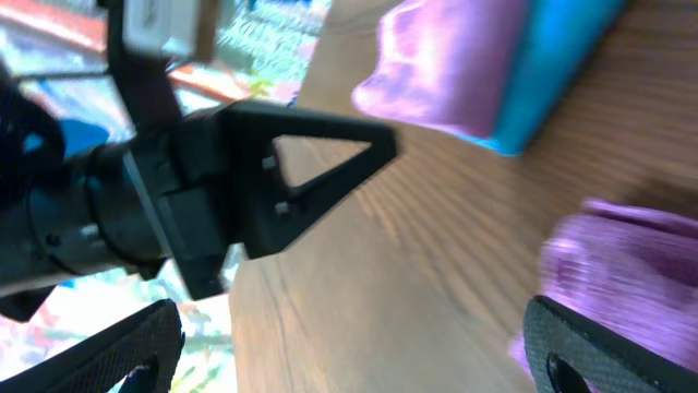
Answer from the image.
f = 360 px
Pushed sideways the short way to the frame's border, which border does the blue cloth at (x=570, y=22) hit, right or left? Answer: Right
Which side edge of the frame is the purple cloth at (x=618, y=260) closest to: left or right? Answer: Right
